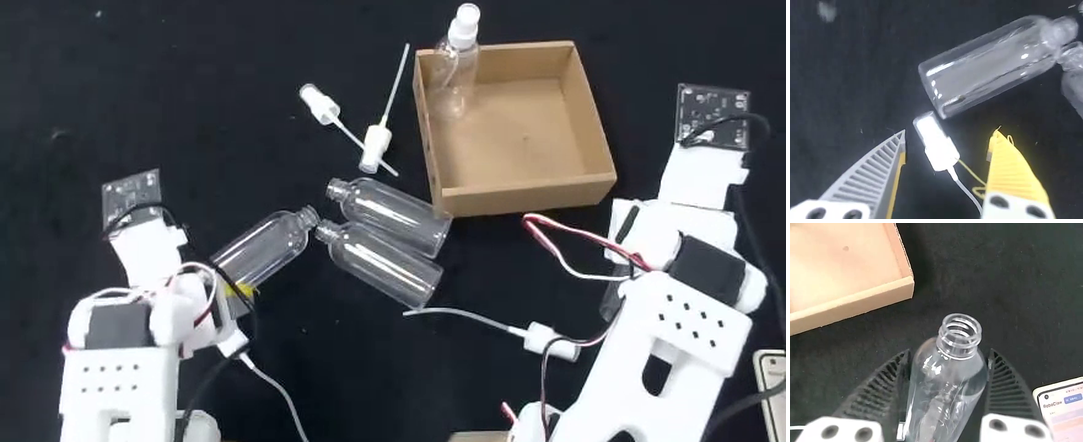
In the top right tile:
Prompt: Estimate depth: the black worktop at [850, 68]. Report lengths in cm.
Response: Roughly 15.6 cm

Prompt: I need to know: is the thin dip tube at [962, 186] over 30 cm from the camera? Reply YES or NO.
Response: NO

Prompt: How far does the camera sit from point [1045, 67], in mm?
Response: Roughly 142 mm

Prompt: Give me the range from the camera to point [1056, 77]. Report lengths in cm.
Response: Roughly 17.2 cm

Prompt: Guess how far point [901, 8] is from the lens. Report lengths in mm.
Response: Roughly 153 mm

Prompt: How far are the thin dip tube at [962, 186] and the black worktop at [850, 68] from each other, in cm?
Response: Roughly 13.2 cm

